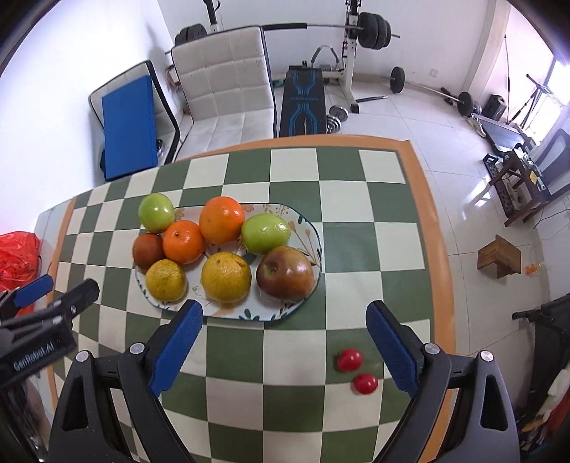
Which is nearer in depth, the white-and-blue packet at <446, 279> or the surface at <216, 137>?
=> Can't see any white-and-blue packet
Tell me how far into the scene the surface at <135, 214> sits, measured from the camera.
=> ~0.354 m
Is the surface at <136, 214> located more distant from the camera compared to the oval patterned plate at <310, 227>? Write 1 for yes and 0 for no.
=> 1
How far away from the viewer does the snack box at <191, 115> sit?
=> Not found
